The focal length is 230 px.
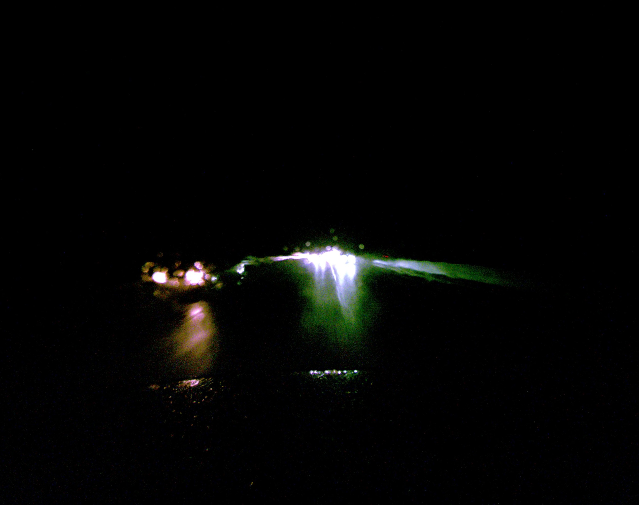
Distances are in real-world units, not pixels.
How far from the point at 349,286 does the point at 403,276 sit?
16.1 feet

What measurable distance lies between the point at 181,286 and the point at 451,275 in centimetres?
1113

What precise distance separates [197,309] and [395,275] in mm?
11381

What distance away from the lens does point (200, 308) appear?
7690mm

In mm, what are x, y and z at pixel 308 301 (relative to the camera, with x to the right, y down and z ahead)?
(-391, 1694, 7886)

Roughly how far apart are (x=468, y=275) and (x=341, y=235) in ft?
25.5

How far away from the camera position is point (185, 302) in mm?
8274

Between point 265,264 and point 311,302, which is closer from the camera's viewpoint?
point 311,302

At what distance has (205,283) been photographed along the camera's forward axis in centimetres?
874

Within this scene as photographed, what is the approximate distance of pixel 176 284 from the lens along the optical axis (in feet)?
27.1

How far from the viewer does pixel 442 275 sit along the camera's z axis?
10.9 meters

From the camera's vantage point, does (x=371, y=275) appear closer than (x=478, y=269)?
No

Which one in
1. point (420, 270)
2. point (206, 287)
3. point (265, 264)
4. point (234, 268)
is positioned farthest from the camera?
point (265, 264)

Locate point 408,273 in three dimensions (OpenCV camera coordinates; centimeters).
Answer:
(603, 140, 1520)

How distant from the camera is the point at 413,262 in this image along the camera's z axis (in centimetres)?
1484

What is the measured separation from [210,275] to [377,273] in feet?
37.5

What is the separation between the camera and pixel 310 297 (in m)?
8.40

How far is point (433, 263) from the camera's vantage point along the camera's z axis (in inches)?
508

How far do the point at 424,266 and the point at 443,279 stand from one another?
2.38 meters

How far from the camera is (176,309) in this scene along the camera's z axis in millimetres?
7649

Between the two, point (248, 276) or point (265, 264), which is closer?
point (248, 276)

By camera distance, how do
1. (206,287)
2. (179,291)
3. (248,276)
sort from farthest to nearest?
(248,276), (206,287), (179,291)

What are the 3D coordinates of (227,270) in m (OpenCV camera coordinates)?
(-4.33, 0.85, 10.72)
